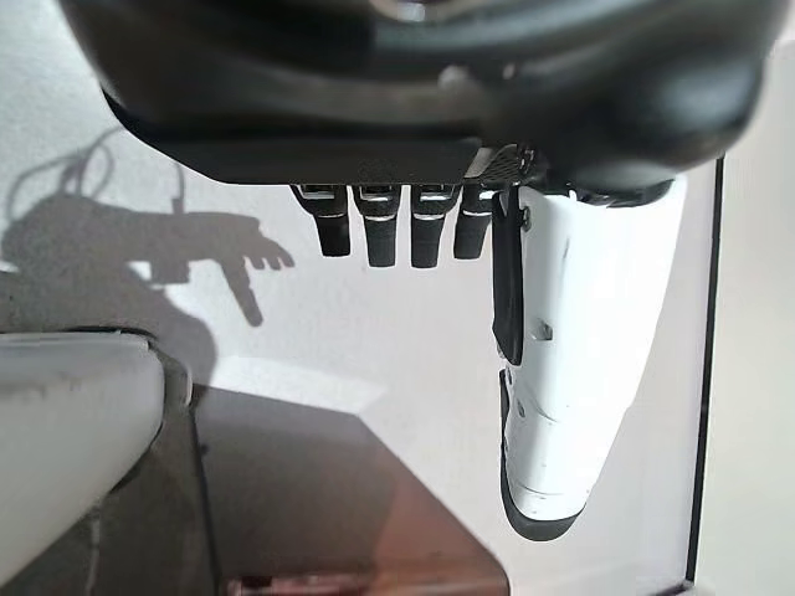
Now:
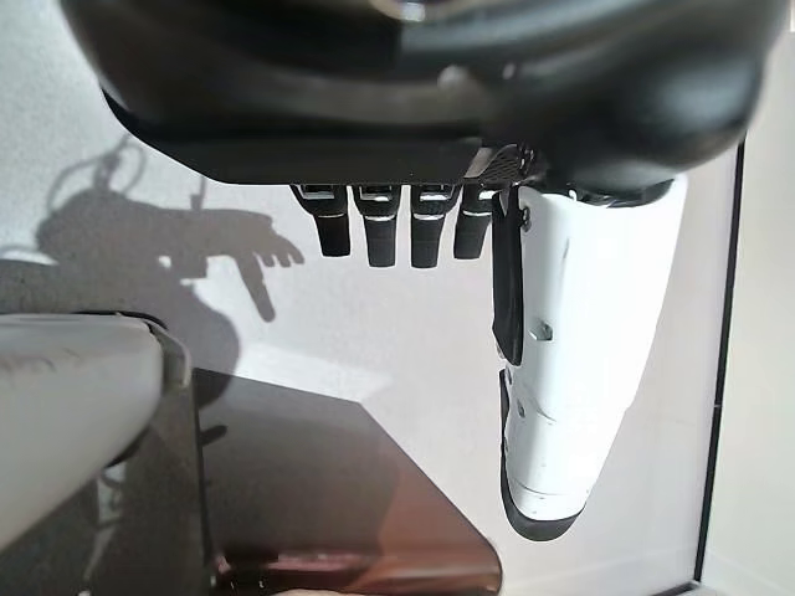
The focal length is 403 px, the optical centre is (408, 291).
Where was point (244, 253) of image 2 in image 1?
[229, 257]
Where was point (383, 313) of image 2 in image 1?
[378, 319]
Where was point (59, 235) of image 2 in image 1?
[23, 240]
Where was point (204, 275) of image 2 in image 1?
[185, 280]
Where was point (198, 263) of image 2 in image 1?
[179, 268]
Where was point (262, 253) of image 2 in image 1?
[250, 256]
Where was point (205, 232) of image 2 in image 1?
[187, 236]
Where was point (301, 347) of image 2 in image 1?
[292, 357]
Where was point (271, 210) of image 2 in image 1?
[259, 212]
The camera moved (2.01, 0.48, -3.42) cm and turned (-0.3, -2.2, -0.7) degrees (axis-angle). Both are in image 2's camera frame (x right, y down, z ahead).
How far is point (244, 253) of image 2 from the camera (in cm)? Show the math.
Same point in image 1: (229, 257)
Lens distortion: small
With the camera's turn undone = (229, 257) rotated by (0.3, 2.2, 0.7) degrees = (248, 253)
Disparity in x = 248 - 244 = 4 px, too small to triangulate
Depth by eye: about 63.2 cm
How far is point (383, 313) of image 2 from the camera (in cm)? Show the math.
Same point in image 1: (378, 319)
Lens distortion: small
With the camera's turn undone = (378, 319) rotated by (0.3, 2.2, 0.7) degrees = (393, 317)
Disparity in x = 393 - 383 = 10 px
Pixels from centre = 393 - 408 = -15 px
Depth = (focal length * move right - pixels from centre * move ahead) / disparity = (403 * 2.01 - (-15) * (-3.42)) / 10 = (810.03 - 51.3) / 10 = 758.73 / 10 = 75.9 cm
